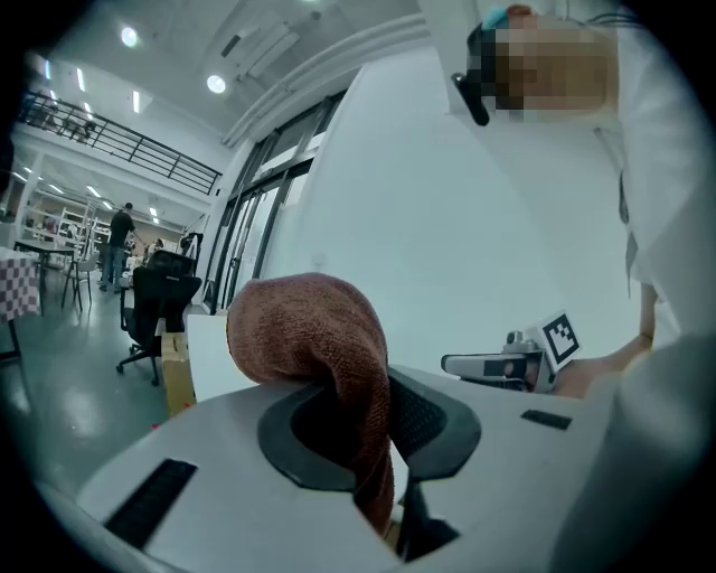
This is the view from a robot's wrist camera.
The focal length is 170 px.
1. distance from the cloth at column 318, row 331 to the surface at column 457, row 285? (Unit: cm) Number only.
76.0
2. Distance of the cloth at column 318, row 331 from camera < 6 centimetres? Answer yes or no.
no
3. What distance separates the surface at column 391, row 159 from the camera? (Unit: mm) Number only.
989
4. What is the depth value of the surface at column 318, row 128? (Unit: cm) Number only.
220.2
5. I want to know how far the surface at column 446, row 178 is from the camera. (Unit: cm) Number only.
78.8
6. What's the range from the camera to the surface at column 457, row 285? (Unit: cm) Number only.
69.3
